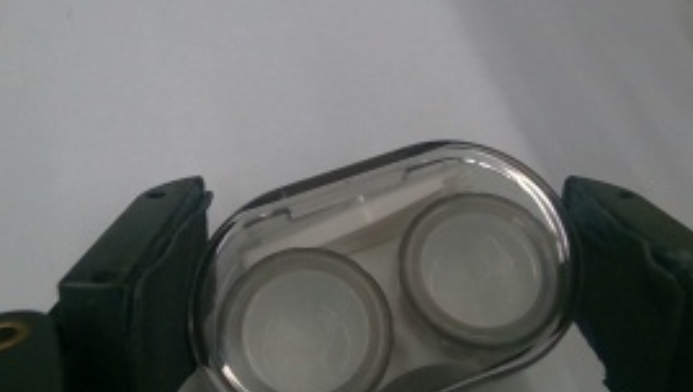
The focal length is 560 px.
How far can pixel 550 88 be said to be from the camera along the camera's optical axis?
150 mm

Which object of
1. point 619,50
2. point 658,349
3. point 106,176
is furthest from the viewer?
point 619,50

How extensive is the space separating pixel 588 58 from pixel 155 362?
14.0 cm

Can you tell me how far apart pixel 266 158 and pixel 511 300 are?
0.236ft

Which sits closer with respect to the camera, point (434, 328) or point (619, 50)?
point (434, 328)

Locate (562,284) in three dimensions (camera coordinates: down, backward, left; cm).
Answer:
(1.2, -7.7, -2.9)

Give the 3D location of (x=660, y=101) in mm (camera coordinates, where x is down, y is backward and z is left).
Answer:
(-26, -153, -86)

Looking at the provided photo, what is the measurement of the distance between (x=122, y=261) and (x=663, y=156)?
134 millimetres

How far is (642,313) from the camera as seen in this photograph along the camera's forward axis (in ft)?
0.242

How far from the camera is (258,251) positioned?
3.10 inches

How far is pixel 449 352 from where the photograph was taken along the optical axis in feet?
0.239

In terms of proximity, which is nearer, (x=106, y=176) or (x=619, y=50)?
(x=106, y=176)

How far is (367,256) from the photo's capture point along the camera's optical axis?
77mm

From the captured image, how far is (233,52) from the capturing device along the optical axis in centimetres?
14.3

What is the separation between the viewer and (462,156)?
0.086 metres

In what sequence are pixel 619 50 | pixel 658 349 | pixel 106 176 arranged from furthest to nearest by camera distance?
pixel 619 50 → pixel 106 176 → pixel 658 349

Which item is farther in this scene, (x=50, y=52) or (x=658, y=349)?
(x=50, y=52)

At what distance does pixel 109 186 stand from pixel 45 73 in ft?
0.121

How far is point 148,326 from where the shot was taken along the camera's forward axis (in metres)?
0.067

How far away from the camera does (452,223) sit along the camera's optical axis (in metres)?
0.079

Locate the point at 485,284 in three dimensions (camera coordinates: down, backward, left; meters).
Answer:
(0.012, -0.075, -0.018)
